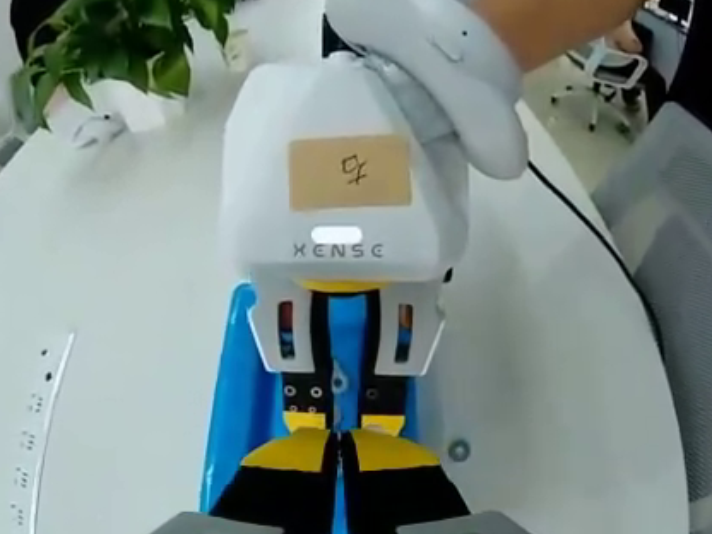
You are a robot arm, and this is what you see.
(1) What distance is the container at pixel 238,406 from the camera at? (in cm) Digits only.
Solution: 22
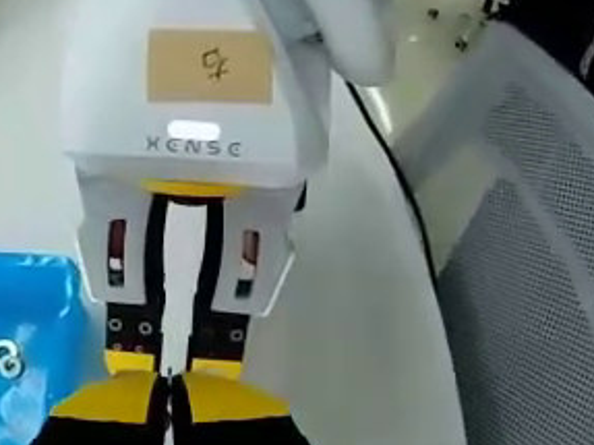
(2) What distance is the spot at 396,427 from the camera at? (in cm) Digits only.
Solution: 26
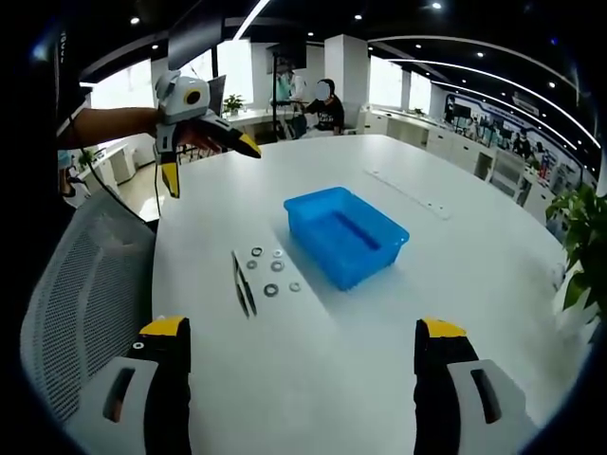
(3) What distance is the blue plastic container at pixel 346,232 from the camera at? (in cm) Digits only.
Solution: 34
